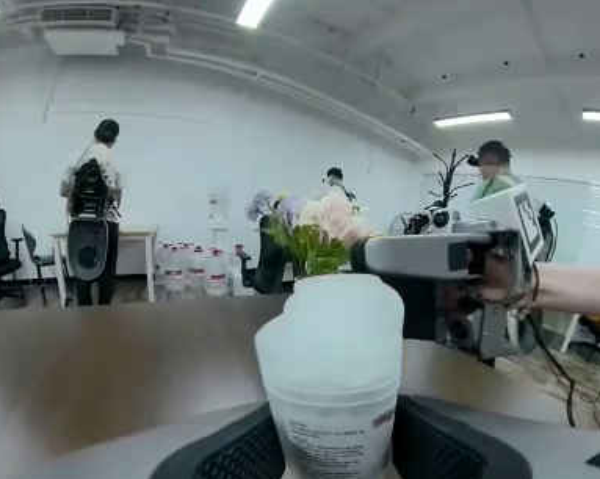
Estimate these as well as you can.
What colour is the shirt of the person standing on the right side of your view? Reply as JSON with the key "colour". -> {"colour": "green"}
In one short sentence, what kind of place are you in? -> I'm in an indoor room like an office or workshop, with tables and chairs.
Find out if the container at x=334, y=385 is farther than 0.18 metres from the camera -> no
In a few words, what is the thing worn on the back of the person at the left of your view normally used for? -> Carrying belongings or equipment
